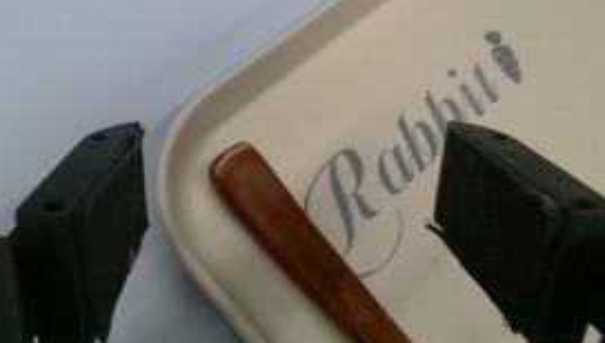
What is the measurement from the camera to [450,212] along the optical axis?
0.347 feet

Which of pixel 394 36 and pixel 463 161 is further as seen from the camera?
pixel 394 36

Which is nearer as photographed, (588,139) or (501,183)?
(501,183)

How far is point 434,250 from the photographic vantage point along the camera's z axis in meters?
0.140

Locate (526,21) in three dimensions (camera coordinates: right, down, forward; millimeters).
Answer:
(78, -53, 174)

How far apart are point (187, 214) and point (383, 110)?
6.7cm

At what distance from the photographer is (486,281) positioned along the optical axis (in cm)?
9.4

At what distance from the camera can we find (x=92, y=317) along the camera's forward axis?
0.072 meters

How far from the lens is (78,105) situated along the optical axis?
133 mm

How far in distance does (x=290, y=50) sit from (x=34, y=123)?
3.00 inches

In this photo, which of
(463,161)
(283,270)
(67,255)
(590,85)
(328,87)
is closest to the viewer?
(67,255)

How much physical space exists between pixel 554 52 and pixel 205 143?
124mm

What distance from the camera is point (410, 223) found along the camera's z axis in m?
0.141

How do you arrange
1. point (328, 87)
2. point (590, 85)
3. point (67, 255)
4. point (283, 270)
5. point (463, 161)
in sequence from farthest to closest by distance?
point (590, 85) → point (328, 87) → point (283, 270) → point (463, 161) → point (67, 255)

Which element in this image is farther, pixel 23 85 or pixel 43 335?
pixel 23 85

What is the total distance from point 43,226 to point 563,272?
0.077 m

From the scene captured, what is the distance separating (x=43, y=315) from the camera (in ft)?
0.230

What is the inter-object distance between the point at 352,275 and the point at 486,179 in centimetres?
5.1

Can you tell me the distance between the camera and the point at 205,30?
15.0cm

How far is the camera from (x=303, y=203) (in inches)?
5.34

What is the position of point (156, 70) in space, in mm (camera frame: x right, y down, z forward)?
(-44, -31, 142)

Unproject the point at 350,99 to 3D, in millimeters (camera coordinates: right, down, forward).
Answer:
(14, -22, 149)
